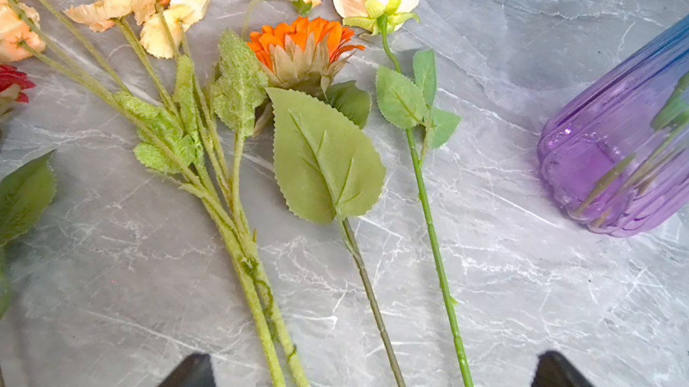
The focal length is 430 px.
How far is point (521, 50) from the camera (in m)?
0.428
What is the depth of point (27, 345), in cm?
24.0
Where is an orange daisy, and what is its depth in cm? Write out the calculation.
Position in the image: (303, 50)
Endpoints: (250, 41), (345, 63)
Size in the image = √((345 − 250)² + (63 − 41)²) = 98 px
Physical size ≈ 6.9 cm
Depth = focal length × physical size / size in the image = 430 × 6.9 / 98 = 30.3 cm
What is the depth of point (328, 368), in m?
0.260
